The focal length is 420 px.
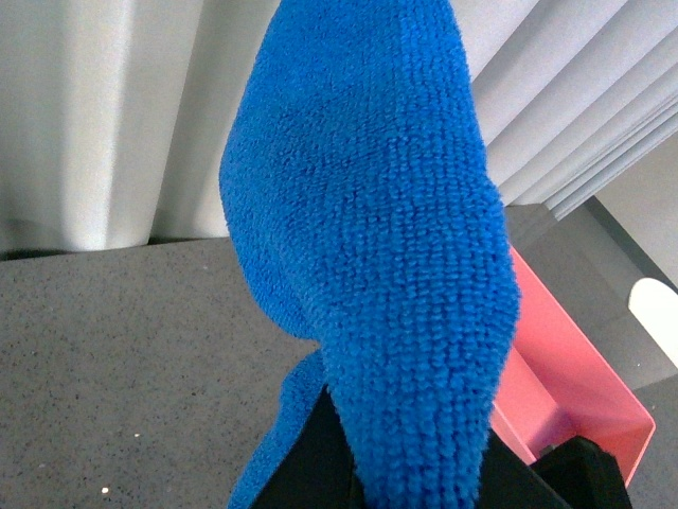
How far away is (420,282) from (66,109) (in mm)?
381

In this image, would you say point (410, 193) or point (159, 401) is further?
point (159, 401)

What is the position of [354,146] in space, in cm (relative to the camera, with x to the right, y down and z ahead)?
(0.3, -2.3, 8.4)

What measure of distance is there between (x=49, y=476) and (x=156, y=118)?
0.30 metres

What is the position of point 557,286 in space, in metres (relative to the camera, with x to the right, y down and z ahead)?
(0.446, 0.053, 0.856)

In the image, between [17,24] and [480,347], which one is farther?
[17,24]

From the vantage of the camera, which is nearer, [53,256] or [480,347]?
[480,347]

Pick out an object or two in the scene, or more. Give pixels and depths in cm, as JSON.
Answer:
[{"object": "pink bin", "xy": [572, 371], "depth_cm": 60.6}, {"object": "towel", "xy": [381, 244], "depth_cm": 7.0}]

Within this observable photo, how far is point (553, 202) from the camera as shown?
1.02 m

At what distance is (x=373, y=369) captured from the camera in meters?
0.06

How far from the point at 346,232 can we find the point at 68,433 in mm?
397

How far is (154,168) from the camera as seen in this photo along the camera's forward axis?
16.42 inches

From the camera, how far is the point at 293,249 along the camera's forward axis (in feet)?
0.28

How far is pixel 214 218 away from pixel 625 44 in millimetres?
596

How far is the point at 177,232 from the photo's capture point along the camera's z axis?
1.783ft

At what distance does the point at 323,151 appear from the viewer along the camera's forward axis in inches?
3.53

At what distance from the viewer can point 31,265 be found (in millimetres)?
434

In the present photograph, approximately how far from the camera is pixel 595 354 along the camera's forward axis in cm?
58.2
